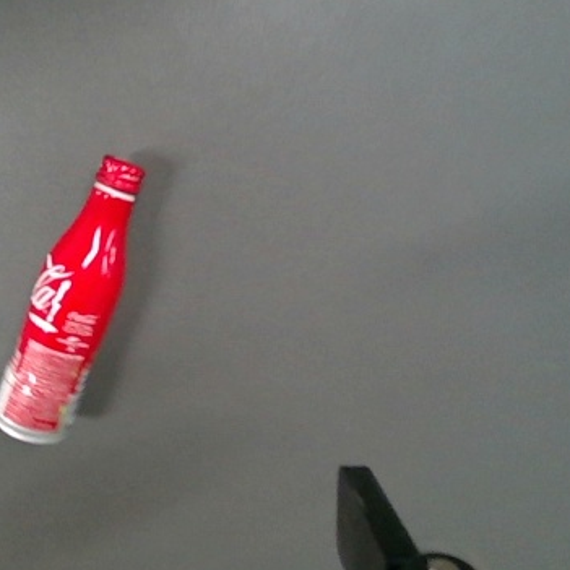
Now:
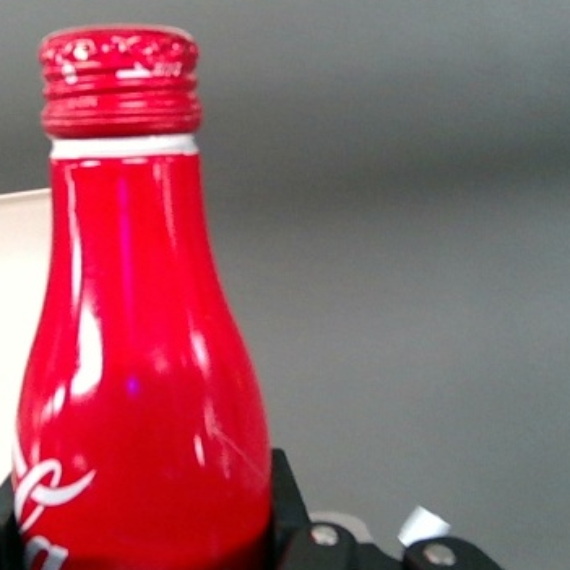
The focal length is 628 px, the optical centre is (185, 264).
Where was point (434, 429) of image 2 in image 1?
[67, 188]
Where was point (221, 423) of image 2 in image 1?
moved
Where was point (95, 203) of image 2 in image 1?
moved
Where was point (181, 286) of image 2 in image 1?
moved
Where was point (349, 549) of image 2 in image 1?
on the gripper
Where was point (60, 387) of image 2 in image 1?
moved
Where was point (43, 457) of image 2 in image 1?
moved
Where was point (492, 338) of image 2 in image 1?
[92, 76]
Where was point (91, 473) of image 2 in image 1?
moved
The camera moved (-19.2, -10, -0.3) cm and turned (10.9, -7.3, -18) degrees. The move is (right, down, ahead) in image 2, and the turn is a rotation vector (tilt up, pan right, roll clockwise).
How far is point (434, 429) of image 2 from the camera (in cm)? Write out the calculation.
In image 1: (67, 188)
Lens distortion: small
Corrected for the turn = (67, 188) rotated by (-10.9, 7.3, 18) degrees = (158, 287)
Disparity in x = 158 - 434 = -276 px
Pixels from centre = 158 - 185 = -27 px
Depth = (focal length * move right - pixels from centre * move ahead) / disparity = (628 * (-19.2) - (-27) * (-0.3)) / (-276) = (-12057.6 - 8.1) / (-276) = -12065.7 / (-276) = 43.7 cm
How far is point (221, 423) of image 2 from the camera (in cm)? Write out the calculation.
In image 1: it moved, so can't triangulate
Estimated depth: about 11.8 cm
